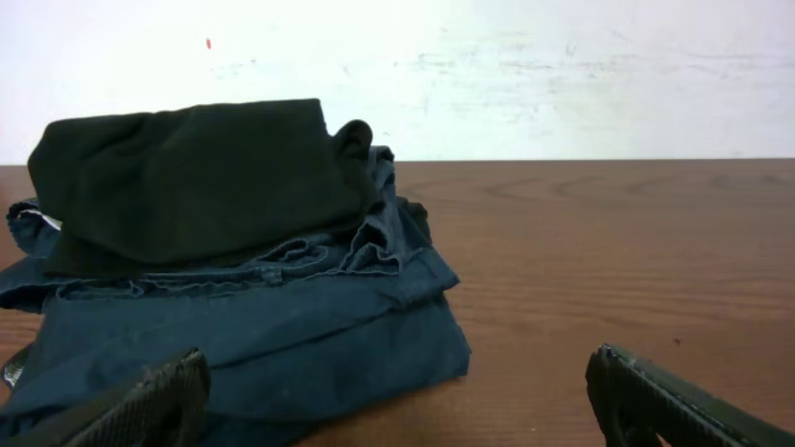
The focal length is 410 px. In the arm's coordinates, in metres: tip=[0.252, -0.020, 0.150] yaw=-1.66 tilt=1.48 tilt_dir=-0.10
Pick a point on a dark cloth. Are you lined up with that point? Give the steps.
Dark cloth: pixel (180, 188)
Where the gripper would land if lowered vertically: below the image
Gap right in the image ≈ -0.141 m
Gap up in the image ≈ 0.171 m
Image right, in the arm's axes = (cos(yaw), sin(yaw)) = (cos(-1.66), sin(-1.66)) = (-0.089, -0.996)
Image up, in the arm's axes = (-sin(yaw), cos(yaw)) = (0.996, -0.089)
Move = gap right * image right + gap up * image up = -0.141 * (-0.089, -0.996) + 0.171 * (0.996, -0.089) = (0.183, 0.125) m
New position = tip + move = (0.252, -0.020) + (0.183, 0.125) = (0.435, 0.105) m
Length of the move = sqrt(0.183^2 + 0.125^2) = 0.222 m
Lined up (within 0.02 m)? 0.222 >= 0.02, so no
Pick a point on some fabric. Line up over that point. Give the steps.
Fabric: pixel (321, 327)
Where the gripper would land if lowered vertically: below the image
Gap right in the image ≈ -0.041 m
Gap up in the image ≈ 0.101 m
Image right, in the arm's axes = (cos(yaw), sin(yaw)) = (cos(-1.66), sin(-1.66)) = (-0.089, -0.996)
Image up, in the arm's axes = (-sin(yaw), cos(yaw)) = (0.996, -0.089)
Move = gap right * image right + gap up * image up = -0.041 * (-0.089, -0.996) + 0.101 * (0.996, -0.089) = (0.104, 0.032) m
New position = tip + move = (0.252, -0.020) + (0.104, 0.032) = (0.356, 0.012) m
Length of the move = sqrt(0.104^2 + 0.032^2) = 0.109 m
Lined up before moving (within 0.02 m)? 0.109 >= 0.02, so no
